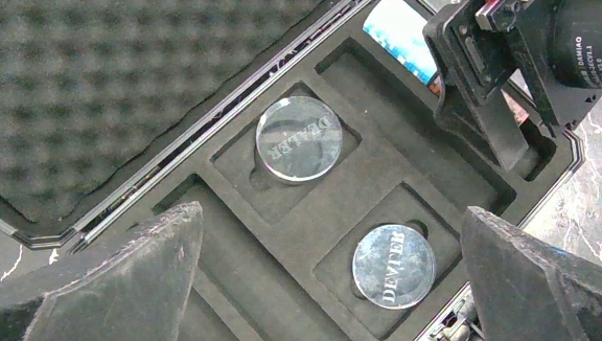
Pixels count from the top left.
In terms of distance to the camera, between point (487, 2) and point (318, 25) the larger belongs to point (318, 25).
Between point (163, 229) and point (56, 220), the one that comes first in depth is point (163, 229).
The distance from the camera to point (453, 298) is 30 cm.
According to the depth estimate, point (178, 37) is 32 cm from the camera.
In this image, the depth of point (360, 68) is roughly 36 cm.
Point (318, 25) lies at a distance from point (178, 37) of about 10 cm.
